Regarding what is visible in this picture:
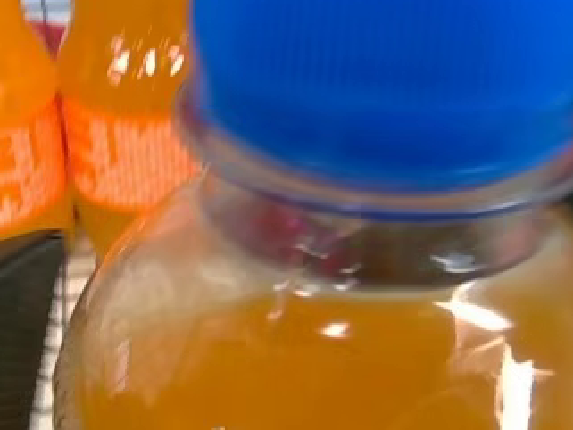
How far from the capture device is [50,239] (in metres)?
0.09

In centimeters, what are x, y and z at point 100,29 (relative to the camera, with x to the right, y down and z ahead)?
(-6.0, -6.0, 22.4)

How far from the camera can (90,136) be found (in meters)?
0.24

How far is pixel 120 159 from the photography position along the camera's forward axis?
0.795 ft

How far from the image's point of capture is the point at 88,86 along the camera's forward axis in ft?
0.76

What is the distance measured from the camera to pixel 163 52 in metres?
0.23

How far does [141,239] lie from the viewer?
3.13 inches

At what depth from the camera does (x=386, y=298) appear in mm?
66

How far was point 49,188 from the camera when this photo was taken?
0.807ft

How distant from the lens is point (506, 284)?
69mm

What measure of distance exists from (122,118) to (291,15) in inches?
7.37

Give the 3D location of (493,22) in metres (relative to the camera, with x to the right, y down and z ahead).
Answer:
(0.016, -0.015, 0.054)

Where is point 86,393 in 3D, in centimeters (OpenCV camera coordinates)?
(-2.1, 1.9, 7.4)
